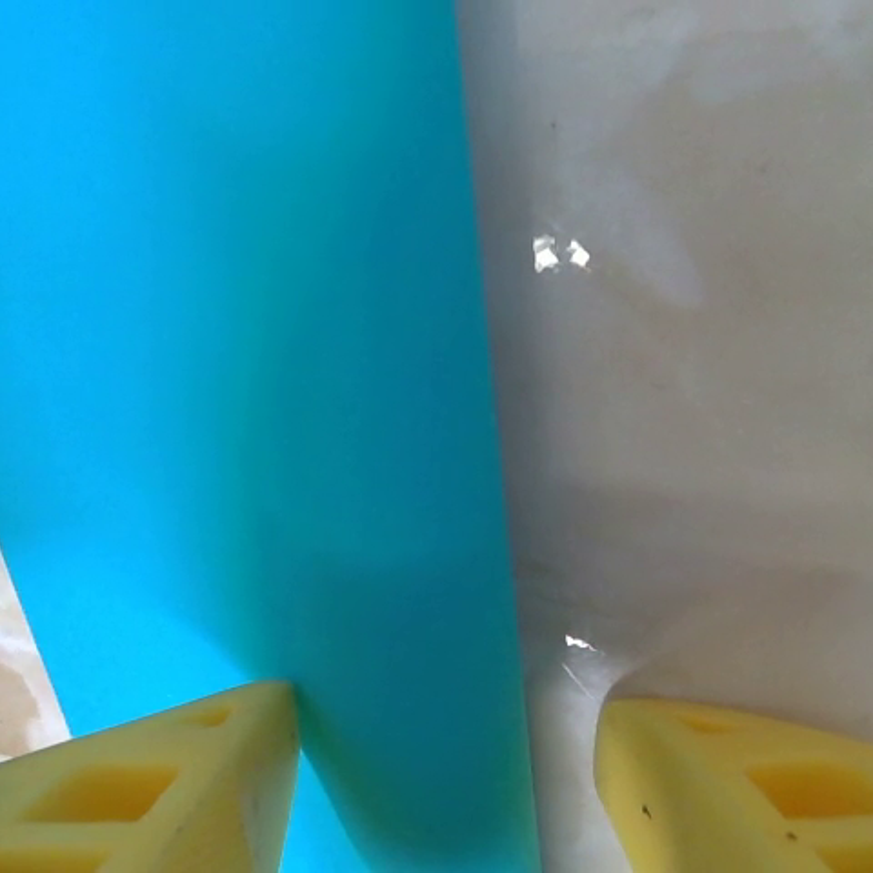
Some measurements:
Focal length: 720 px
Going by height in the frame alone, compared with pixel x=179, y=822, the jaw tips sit higher.
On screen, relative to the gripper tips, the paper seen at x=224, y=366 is higher.
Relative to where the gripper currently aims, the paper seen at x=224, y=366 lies 3 cm to the left and 4 cm up.
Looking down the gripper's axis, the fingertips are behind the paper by 1 cm.
